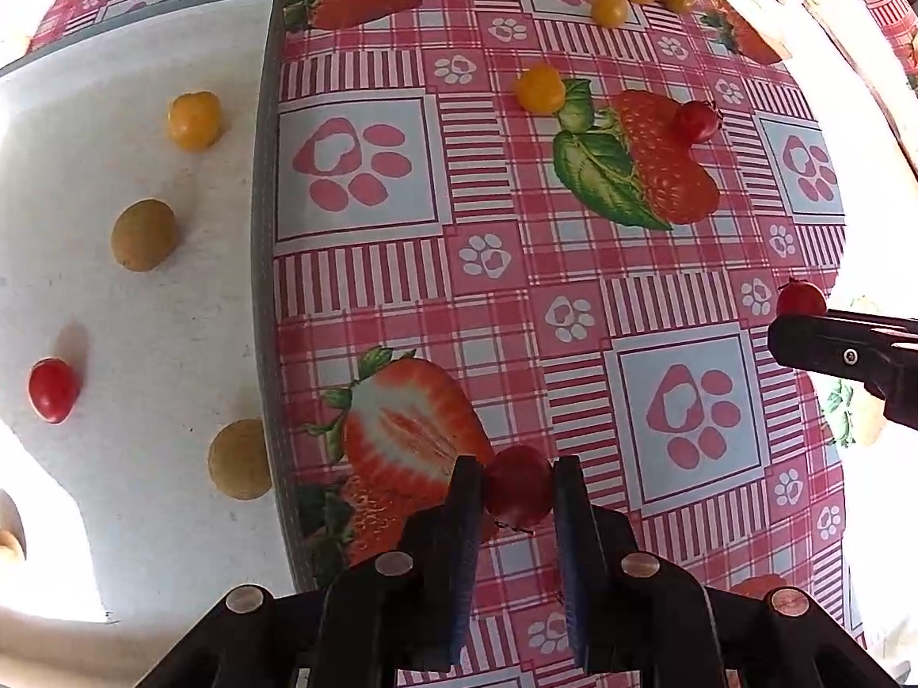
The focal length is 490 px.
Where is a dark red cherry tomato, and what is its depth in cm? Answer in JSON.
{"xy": [519, 489], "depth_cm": 11.5}
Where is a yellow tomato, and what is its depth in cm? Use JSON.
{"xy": [194, 120], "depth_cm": 14.3}
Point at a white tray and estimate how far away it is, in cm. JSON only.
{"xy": [118, 311], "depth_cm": 14.0}
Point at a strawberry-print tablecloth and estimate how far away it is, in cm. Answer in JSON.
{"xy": [673, 295], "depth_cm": 20.1}
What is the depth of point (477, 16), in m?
0.20
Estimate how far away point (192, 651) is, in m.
0.05
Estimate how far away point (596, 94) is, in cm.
21.0
